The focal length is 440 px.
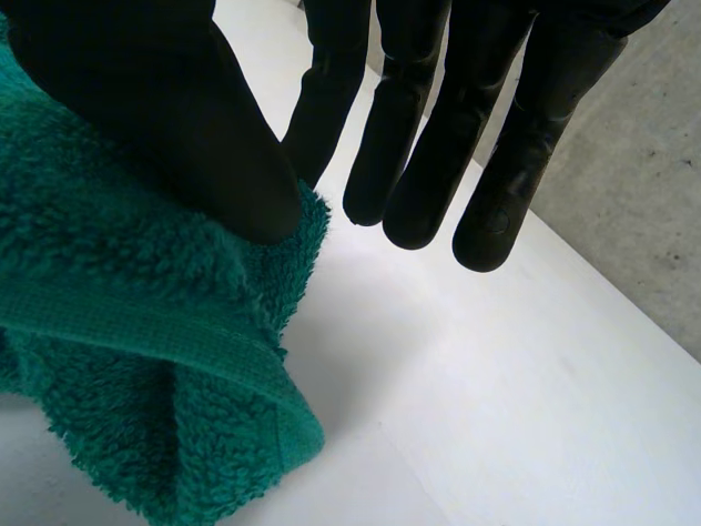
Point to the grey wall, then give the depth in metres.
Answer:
[650,218], 0.569 metres

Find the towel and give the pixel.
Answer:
[119, 330]

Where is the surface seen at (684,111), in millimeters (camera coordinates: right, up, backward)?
(411, 186, -533)

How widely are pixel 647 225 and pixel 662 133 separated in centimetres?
11.7

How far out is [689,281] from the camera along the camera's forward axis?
554mm

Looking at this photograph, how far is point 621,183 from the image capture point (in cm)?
58.4

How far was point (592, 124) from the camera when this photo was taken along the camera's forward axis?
23.38 inches

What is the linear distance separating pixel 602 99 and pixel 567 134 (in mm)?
60

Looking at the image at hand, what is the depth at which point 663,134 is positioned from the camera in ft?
1.802

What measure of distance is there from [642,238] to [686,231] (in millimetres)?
46

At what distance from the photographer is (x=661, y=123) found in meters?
0.548

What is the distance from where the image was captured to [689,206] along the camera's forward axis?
544mm

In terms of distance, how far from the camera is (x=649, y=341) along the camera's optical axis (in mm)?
514

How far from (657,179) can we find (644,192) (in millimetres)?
21

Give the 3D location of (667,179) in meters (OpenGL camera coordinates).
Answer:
(0.403, 0.107, -0.553)

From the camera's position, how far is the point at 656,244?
57.0 centimetres
